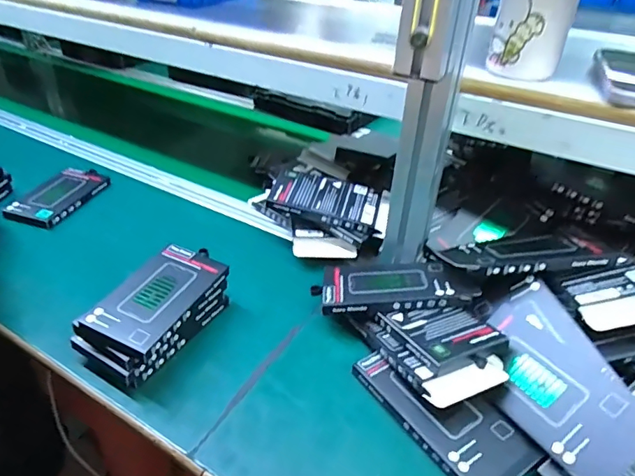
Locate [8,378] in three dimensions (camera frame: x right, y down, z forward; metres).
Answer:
(-0.358, 0.163, 0.545)

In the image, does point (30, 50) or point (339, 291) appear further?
point (30, 50)

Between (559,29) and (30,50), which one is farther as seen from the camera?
(30,50)

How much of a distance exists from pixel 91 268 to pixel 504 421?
50.9 centimetres

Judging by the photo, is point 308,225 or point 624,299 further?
point 308,225

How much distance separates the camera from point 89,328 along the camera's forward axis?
16.79 inches

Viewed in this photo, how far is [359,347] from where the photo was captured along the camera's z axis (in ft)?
1.584

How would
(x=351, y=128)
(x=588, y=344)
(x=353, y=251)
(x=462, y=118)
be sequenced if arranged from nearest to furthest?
(x=588, y=344), (x=462, y=118), (x=353, y=251), (x=351, y=128)

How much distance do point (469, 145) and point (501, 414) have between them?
0.374 m

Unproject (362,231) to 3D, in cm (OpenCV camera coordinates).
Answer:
(5.2, -0.7, 56.9)

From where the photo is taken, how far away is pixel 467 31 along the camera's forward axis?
1.391 ft

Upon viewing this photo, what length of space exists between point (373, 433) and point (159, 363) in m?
0.208

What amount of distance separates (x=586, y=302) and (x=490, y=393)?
12.1 cm

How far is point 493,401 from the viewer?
1.406 feet

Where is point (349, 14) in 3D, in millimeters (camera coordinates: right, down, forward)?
(80, -570, 1237)

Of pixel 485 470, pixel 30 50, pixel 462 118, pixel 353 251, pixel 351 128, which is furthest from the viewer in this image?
pixel 30 50

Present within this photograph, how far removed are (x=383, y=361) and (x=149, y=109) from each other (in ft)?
3.408

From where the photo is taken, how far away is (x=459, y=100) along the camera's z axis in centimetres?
47.7

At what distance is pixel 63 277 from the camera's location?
1.953ft

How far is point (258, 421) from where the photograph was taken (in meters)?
0.421

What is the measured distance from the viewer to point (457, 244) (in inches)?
21.59

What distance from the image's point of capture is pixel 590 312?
44.0 centimetres
